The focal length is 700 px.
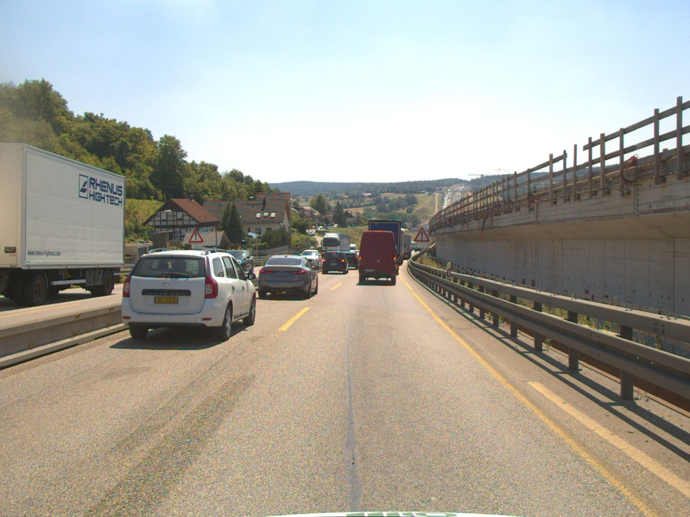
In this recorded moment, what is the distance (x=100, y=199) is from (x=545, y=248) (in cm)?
1841

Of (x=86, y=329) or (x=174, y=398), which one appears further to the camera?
(x=86, y=329)

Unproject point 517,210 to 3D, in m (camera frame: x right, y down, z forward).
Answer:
(7.65, -2.03, 30.58)

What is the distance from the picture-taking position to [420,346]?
1168 centimetres

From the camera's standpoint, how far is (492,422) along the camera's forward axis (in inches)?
256

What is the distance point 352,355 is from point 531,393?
11.5 ft

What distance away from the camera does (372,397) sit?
745cm

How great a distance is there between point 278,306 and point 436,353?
944 cm

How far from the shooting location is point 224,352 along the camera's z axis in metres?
10.8

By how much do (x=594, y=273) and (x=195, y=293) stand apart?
1695 centimetres

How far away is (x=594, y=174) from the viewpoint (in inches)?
805

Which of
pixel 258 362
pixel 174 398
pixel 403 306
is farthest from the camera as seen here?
pixel 403 306

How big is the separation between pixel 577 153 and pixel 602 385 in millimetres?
15188

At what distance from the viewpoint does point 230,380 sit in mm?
8455

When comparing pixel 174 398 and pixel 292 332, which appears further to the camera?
pixel 292 332

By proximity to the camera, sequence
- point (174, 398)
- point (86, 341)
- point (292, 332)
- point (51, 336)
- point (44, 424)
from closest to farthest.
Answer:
point (44, 424) < point (174, 398) < point (51, 336) < point (86, 341) < point (292, 332)

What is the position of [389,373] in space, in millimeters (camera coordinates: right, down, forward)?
(571, 1406, 8948)

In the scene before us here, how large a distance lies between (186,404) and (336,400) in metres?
1.52

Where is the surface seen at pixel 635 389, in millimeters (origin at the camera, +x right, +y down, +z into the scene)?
(3654, 1573, 8654)

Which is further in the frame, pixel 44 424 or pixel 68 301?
pixel 68 301

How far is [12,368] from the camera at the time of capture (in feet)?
30.3

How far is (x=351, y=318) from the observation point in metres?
16.8

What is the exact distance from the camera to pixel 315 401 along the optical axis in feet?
23.8
